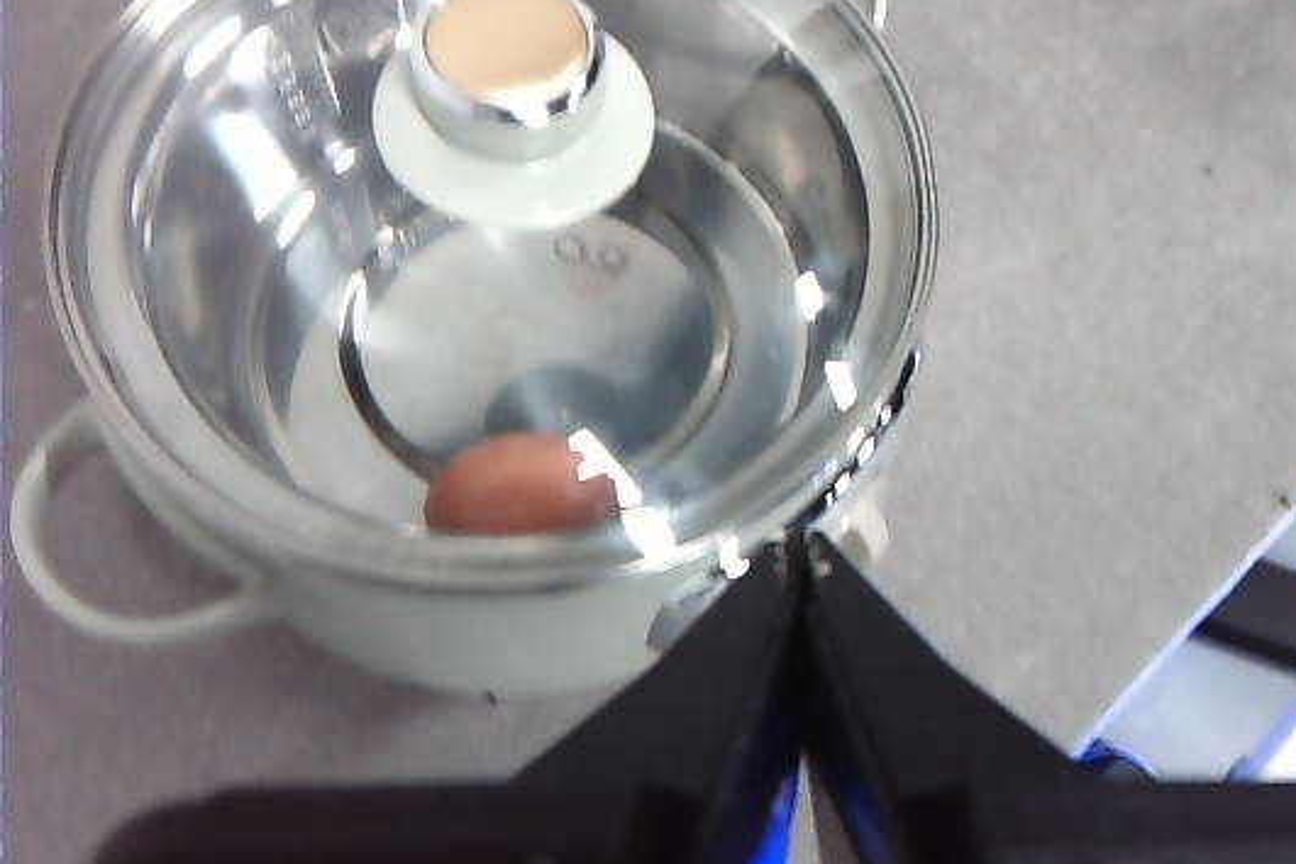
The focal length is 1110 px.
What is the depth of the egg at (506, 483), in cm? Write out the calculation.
Real size: about 5.5 cm
Edge pixels: (430, 483), (611, 483)
Size in the image = 611 - 430 = 181 px
Distance from the camera = focal length * real size / size in the image = 1110 * 5.5 / 181 = 33.7 cm
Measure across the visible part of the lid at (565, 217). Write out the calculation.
Real size: about 24.1 cm
Edge pixels: (52, 217), (931, 217)
Size in the image = 931 - 52 = 879 px
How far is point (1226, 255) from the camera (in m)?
0.512
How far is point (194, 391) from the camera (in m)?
0.291
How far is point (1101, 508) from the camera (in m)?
0.448
